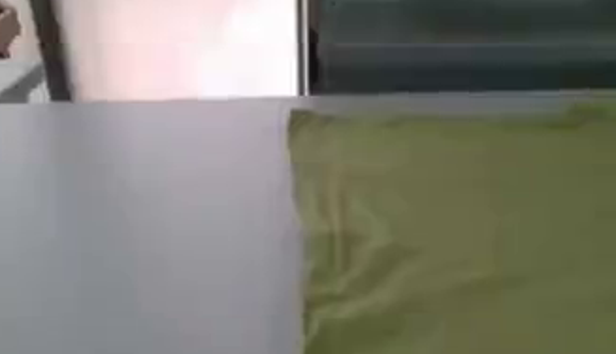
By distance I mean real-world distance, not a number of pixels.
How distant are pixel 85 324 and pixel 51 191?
18.0 cm

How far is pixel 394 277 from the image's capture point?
0.34 metres

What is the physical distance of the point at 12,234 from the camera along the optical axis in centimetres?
39.8

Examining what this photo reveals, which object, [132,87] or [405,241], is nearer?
[405,241]

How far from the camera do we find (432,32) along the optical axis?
4.142ft

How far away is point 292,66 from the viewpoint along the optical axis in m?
1.78

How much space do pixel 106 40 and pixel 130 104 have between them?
121.8 cm

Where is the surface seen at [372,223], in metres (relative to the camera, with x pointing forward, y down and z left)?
(0.397, 0.030, -0.041)

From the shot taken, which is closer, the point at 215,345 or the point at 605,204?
the point at 215,345

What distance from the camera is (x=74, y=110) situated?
640 mm

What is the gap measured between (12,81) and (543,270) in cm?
64.0

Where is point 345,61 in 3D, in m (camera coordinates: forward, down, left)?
(1.189, -0.212, -0.071)

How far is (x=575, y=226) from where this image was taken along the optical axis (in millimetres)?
393

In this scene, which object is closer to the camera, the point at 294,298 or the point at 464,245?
the point at 294,298

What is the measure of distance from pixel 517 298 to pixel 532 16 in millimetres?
1222

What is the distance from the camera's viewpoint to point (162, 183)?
1.528 feet

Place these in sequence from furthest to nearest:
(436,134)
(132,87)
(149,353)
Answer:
(132,87)
(436,134)
(149,353)

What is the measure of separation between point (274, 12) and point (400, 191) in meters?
1.37

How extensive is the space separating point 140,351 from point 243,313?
0.06 m

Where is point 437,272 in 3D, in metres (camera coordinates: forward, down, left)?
(0.343, 0.054, -0.073)

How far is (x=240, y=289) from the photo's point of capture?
33.5 cm

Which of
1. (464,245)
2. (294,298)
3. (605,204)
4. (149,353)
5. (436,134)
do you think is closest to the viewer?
(149,353)

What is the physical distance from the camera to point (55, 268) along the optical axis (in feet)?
1.18
